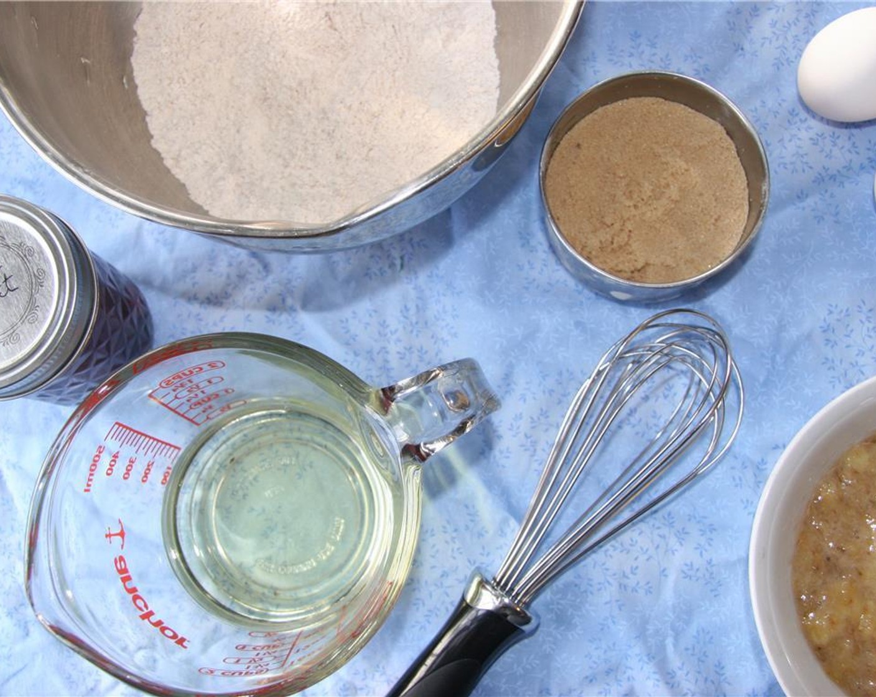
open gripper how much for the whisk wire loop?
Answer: 5.4 cm
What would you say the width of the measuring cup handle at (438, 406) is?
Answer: 2.6 cm
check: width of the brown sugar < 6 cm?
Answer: no
